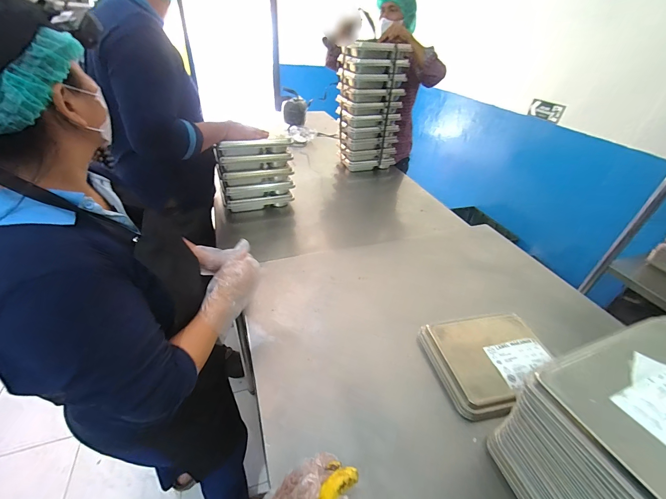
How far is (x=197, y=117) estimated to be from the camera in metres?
1.011

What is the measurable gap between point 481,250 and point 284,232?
83.2 cm

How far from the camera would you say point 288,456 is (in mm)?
543

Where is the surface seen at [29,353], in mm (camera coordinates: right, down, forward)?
(-370, 128, 363)

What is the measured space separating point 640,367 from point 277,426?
0.588 meters

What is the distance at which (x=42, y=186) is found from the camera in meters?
0.404

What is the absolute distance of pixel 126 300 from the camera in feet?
1.409

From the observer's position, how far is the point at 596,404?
1.260ft

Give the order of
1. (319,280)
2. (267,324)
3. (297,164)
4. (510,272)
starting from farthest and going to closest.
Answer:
(297,164) > (510,272) > (319,280) > (267,324)

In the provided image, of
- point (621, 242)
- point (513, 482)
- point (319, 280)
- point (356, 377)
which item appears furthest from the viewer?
point (621, 242)

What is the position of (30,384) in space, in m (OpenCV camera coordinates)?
(-0.379, 0.170, 0.372)

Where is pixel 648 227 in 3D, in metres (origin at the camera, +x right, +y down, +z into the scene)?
(1.637, -0.112, 1.539)

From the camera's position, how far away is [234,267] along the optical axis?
0.640 m

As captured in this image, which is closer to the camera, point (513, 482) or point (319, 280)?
point (513, 482)

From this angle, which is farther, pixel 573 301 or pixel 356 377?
pixel 573 301

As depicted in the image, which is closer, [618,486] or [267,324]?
[618,486]

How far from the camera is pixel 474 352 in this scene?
0.705 meters

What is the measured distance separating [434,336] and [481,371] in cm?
12.0

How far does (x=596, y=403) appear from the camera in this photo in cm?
38.5

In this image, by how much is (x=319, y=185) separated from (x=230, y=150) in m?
1.216

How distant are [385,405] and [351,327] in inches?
8.58

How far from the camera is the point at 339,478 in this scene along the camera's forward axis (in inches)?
17.54

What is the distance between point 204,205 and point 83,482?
1.178 m
